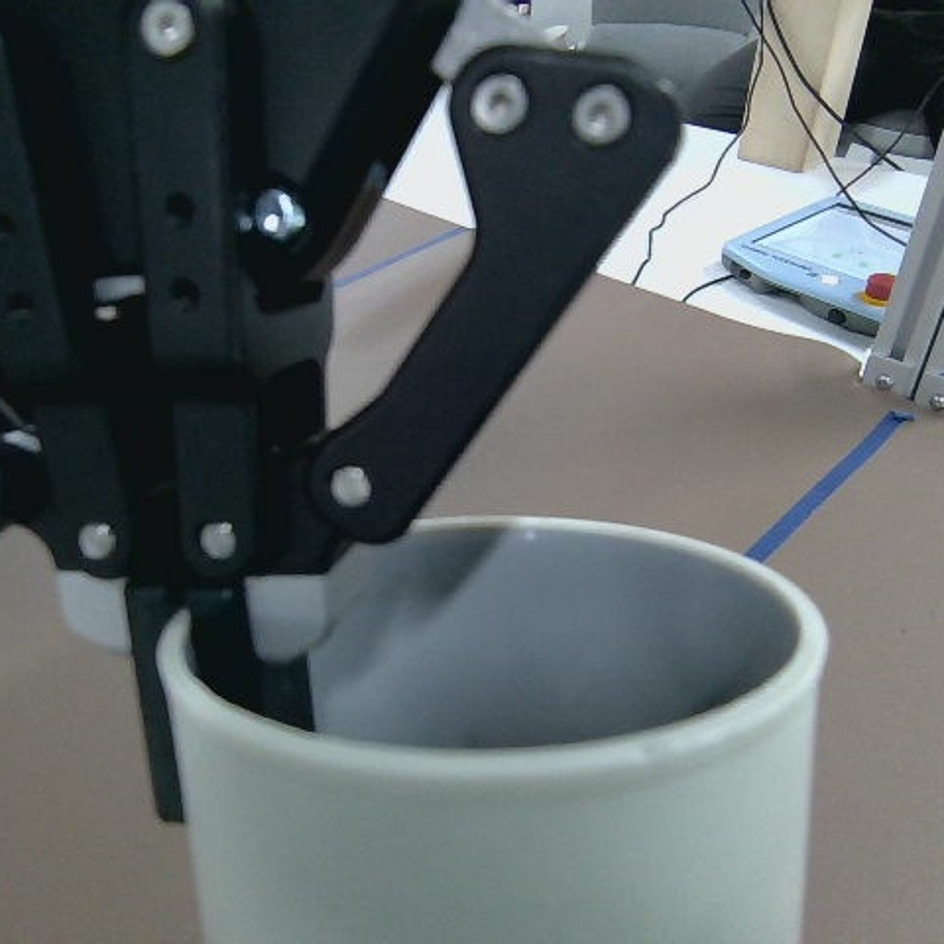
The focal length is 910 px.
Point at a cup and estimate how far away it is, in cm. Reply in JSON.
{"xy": [563, 795], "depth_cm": 10.0}
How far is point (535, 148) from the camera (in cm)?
9.8
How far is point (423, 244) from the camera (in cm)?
78.7
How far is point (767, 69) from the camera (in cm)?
114.5
